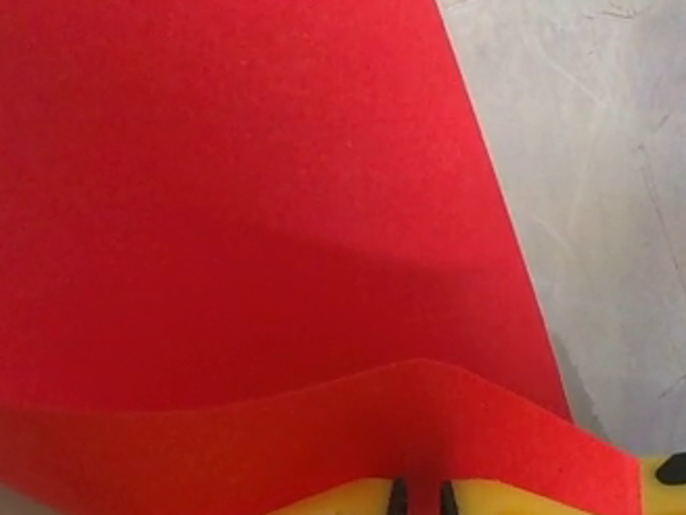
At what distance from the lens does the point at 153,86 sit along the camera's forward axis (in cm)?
7.8

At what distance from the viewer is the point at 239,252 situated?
87 millimetres

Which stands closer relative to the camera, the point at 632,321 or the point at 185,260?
the point at 185,260

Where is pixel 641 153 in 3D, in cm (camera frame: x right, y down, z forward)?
(5.5, -1.9, 14.6)

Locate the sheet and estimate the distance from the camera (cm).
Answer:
(139, 250), 8.0 cm

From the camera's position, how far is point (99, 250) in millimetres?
78

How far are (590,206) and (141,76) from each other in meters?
0.086

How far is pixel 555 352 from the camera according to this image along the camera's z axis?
0.135 metres

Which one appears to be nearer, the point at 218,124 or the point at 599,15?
the point at 218,124

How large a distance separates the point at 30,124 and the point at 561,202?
0.086 meters

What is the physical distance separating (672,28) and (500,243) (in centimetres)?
6.6

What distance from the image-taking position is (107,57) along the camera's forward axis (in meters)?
0.075

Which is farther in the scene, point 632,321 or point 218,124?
point 632,321

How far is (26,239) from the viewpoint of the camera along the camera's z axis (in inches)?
2.89

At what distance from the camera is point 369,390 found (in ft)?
0.287

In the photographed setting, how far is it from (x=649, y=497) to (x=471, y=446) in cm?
4.0

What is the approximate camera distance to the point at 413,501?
0.310 ft

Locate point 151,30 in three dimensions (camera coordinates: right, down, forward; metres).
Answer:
(-0.018, -0.021, 0.077)
